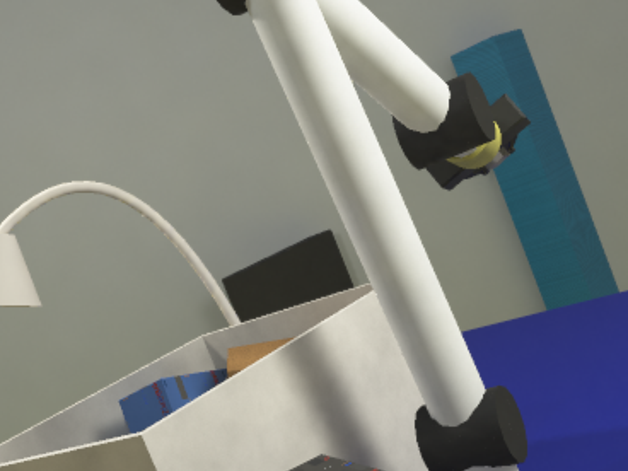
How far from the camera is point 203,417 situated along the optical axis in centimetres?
70.4

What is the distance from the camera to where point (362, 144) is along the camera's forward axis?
739 millimetres

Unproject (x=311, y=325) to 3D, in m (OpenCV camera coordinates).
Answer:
(-0.003, 0.097, 1.049)

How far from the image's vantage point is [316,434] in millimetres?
798

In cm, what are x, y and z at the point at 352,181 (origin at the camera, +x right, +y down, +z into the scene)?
(2.8, -4.0, 74.0)

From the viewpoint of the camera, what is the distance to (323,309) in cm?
103.5

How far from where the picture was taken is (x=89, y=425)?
3.201 ft

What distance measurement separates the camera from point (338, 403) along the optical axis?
0.832m

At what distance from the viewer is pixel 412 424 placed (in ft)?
2.978

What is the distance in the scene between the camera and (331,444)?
809mm

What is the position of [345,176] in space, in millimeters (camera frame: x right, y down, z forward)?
(23, -44, 740)

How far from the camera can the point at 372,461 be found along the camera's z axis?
0.846 metres
